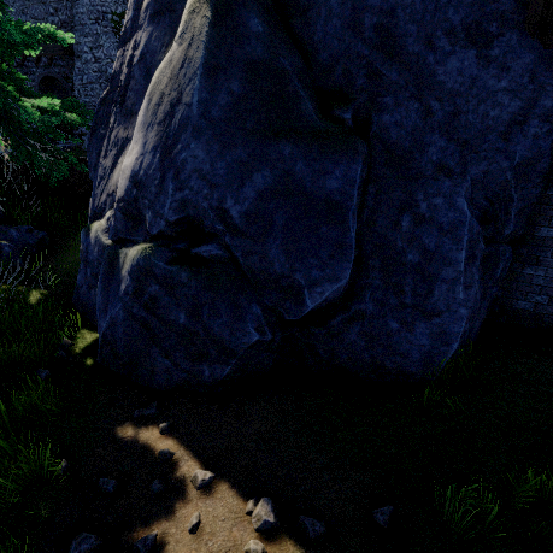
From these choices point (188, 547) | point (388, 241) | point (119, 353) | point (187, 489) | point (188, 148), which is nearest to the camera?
point (188, 547)

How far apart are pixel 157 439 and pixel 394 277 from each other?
13.8 ft

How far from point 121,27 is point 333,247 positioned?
22719 millimetres

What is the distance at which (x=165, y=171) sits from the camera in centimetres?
579

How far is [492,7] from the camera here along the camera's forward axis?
217 inches

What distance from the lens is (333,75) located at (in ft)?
19.7

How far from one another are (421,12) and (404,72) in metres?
0.88

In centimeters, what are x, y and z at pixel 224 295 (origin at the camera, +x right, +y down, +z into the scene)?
(-77, 27, 578)

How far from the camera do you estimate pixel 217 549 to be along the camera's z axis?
4143 millimetres

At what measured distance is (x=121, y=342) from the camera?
21.7ft

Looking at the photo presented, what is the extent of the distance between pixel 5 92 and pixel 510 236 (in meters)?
11.6

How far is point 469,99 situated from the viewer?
5.68 m

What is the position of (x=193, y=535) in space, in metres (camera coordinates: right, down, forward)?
(-0.89, 2.77, 4.28)

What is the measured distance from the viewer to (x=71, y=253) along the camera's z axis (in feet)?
35.1

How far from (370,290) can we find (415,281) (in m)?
0.71

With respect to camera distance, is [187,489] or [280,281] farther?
[280,281]

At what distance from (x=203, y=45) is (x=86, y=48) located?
2031cm

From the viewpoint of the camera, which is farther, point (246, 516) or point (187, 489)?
point (187, 489)

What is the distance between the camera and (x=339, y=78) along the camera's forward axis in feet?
19.7

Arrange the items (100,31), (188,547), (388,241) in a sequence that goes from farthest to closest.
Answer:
(100,31) > (388,241) > (188,547)

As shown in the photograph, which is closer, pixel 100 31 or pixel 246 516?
pixel 246 516

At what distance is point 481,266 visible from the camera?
649cm

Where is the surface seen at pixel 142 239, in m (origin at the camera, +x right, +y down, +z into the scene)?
(-2.17, -0.62, 6.25)
